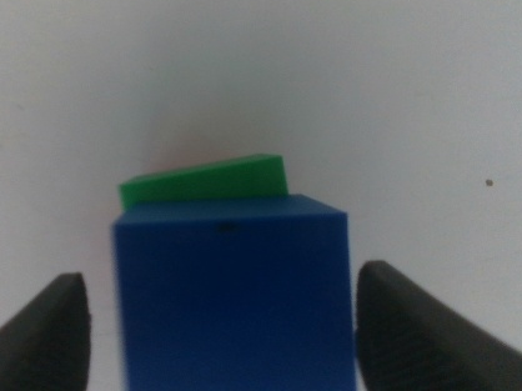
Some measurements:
distance camera the blue cube at x=234, y=304
Give it in centimetres.
Answer: ~11 centimetres
